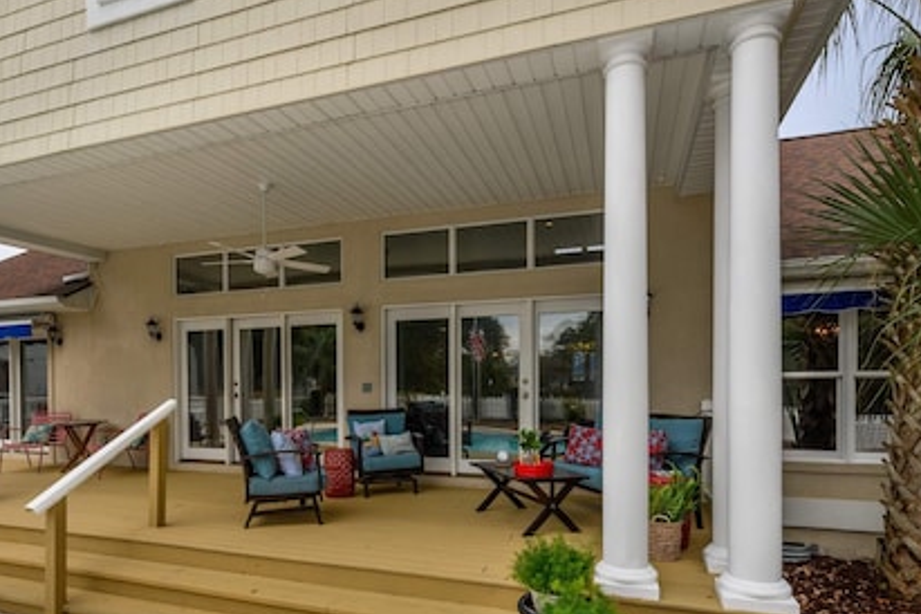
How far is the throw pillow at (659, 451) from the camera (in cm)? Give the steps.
Edges: (658, 428), (659, 470)
Real size ≈ 37.3 cm
Apparent size = √((659 − 658)² + (470 − 428)²) = 42 px
Focal length ≈ 590 px
Distance = focal length × real size / apparent size = 590 × 37.3 / 42 = 524.0 cm
